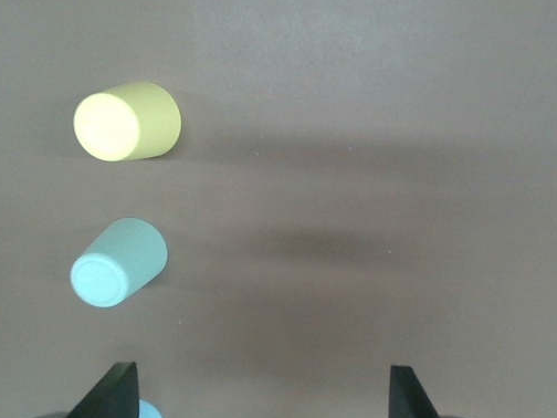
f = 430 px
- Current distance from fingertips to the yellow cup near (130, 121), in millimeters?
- That's about 266 mm.
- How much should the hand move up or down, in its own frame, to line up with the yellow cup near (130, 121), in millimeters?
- Move the gripper 118 mm up.
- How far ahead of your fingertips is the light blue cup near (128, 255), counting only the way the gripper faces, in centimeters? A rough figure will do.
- About 25 cm, forward only.
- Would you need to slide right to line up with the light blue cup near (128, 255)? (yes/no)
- No
